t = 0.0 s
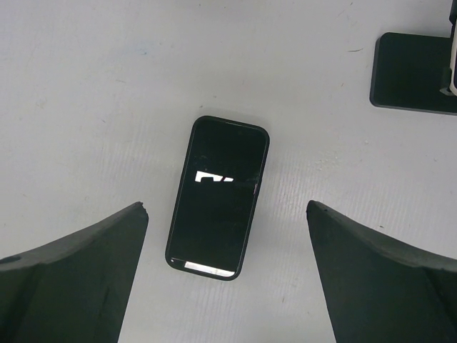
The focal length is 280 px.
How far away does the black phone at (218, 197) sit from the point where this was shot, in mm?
266 mm.

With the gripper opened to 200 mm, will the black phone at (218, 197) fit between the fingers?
Yes.

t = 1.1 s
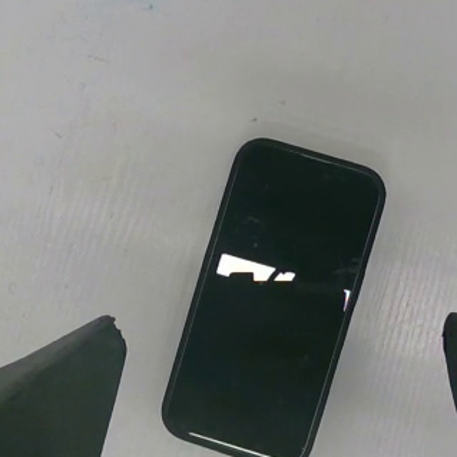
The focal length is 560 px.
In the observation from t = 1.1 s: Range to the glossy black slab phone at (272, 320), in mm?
267 mm.

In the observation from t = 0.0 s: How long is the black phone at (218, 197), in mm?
151 mm.

